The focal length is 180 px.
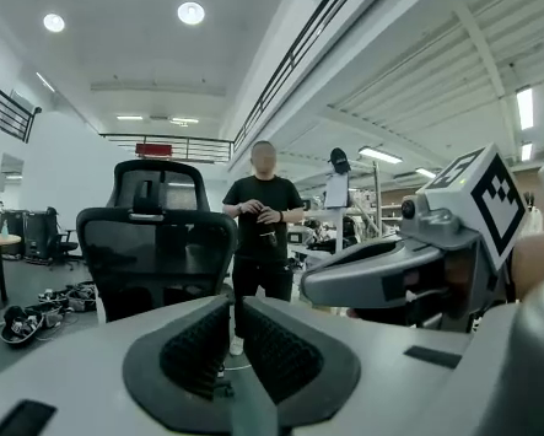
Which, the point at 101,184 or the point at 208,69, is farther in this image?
the point at 208,69

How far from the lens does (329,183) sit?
172.6 cm

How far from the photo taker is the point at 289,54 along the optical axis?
7.972ft

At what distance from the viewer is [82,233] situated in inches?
15.36

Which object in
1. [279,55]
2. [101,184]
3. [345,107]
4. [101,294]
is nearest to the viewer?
[101,294]

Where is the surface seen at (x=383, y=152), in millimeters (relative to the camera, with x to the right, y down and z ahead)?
(2151, -1182, 3267)

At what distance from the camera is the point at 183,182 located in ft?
1.722

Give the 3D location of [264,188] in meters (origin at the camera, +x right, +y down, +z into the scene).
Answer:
(-0.054, -0.228, 1.427)

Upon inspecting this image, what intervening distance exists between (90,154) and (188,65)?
4085 mm

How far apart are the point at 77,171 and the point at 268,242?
4.538 metres

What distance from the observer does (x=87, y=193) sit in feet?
9.116

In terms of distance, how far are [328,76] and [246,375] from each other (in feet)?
8.458

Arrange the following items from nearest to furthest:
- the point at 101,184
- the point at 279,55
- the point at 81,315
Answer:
the point at 81,315, the point at 101,184, the point at 279,55

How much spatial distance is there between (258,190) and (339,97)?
1.846 meters

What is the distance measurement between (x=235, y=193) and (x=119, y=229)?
104.5cm

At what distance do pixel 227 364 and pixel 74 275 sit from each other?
301.6 centimetres

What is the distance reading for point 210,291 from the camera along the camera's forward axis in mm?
589

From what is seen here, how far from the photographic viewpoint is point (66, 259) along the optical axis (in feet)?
7.678

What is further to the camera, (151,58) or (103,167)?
(151,58)

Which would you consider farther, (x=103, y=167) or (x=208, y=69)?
(x=208, y=69)

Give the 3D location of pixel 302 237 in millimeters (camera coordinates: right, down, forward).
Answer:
(403, 257, 2462)

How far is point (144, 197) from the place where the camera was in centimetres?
42.1

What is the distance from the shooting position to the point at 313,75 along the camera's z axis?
5.654ft
